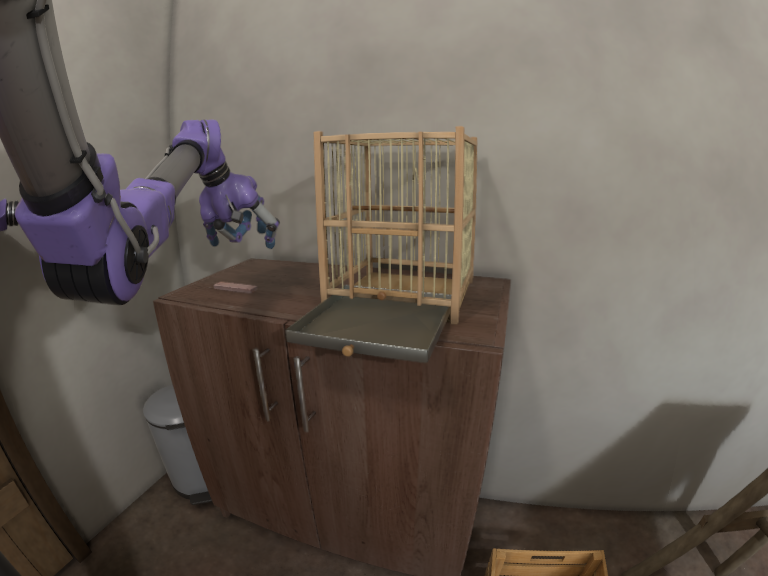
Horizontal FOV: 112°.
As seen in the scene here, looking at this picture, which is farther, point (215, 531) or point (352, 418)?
point (215, 531)

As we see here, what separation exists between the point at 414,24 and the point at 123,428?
1536 millimetres

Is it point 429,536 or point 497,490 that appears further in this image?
point 497,490

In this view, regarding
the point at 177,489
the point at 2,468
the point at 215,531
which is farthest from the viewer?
the point at 177,489

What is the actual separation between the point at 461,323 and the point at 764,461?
1.31 metres

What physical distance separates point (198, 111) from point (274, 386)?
954 millimetres

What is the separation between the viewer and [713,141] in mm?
688

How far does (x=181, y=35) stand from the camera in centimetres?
106.5

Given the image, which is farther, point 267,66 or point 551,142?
point 267,66

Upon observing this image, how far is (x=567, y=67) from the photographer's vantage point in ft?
2.52

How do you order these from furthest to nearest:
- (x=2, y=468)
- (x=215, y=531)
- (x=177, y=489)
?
(x=177, y=489)
(x=215, y=531)
(x=2, y=468)

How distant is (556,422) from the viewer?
41.37 inches

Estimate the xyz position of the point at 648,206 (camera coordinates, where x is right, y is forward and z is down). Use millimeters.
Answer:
(648, 802, -200)

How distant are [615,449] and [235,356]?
44.02 inches

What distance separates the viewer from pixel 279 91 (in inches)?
40.28

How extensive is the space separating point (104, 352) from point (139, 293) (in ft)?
0.78

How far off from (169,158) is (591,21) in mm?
960

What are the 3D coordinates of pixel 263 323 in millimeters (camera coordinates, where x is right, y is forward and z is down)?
(-235, 744, 69)

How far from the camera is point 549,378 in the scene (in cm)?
102.0

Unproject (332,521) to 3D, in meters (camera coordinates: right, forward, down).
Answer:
(-0.132, 0.882, 0.597)

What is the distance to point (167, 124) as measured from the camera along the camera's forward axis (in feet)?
3.86

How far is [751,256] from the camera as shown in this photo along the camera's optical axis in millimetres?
722

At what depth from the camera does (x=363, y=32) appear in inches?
35.31
